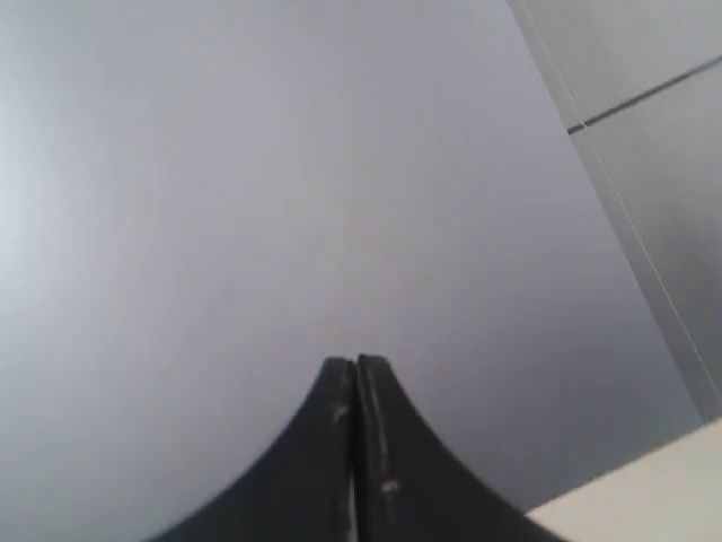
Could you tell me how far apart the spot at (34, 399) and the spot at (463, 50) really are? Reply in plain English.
About 98.9 cm.

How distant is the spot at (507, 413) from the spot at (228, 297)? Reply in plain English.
About 54.1 cm apart.

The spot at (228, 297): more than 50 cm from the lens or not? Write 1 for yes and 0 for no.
1

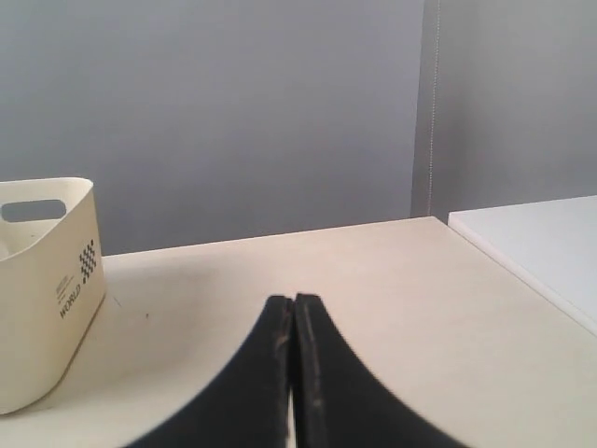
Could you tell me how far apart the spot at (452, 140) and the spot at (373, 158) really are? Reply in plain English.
About 24.4 cm.

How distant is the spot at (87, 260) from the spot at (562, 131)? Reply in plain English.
About 117.0 cm apart.

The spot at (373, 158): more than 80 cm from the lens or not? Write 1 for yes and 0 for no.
1

